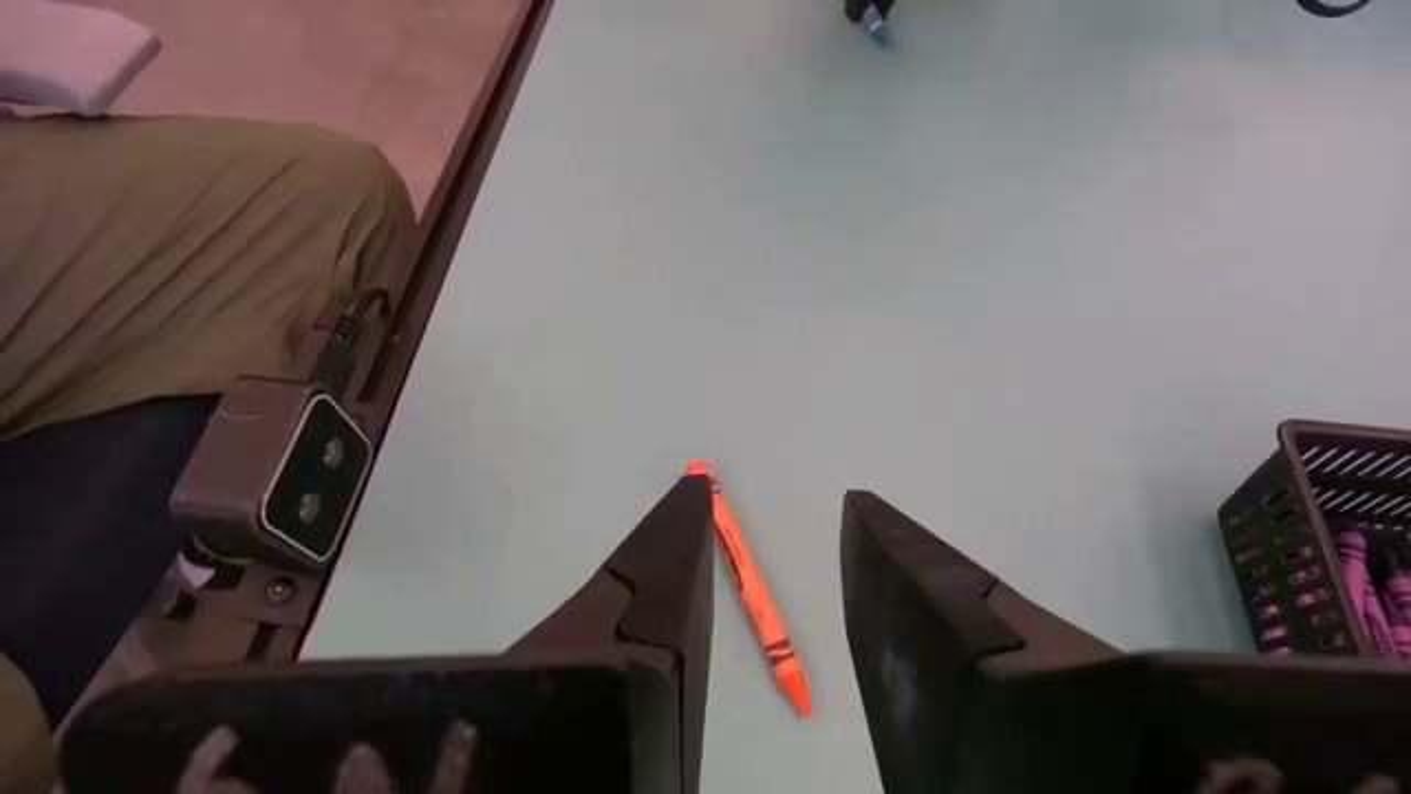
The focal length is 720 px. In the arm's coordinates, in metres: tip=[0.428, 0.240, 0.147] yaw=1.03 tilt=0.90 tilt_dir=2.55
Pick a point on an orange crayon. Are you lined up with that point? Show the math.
Orange crayon: at (750, 594)
Going straight down, the gripper lands at: (719, 681)
Gap right in the image ~ 0.010 m
Gap up in the image ~ 0.027 m
Image right, in the arm's axes = (cos(yaw), sin(yaw)) = (cos(1.03), sin(1.03)) = (0.515, 0.857)
Image up, in the arm's axes = (-sin(yaw), cos(yaw)) = (-0.857, 0.515)
Move = gap right * image right + gap up * image up = 0.010 * (0.515, 0.857) + 0.027 * (-0.857, 0.515) = (-0.018, 0.022) m
New position = tip + move = (0.428, 0.240) + (-0.018, 0.022) = (0.410, 0.262) m
Length of the move = sqrt((-0.018)**2 + 0.022**2) = 0.028 m
Lined up (within 0.02 m)? 0.028 >= 0.02, so no
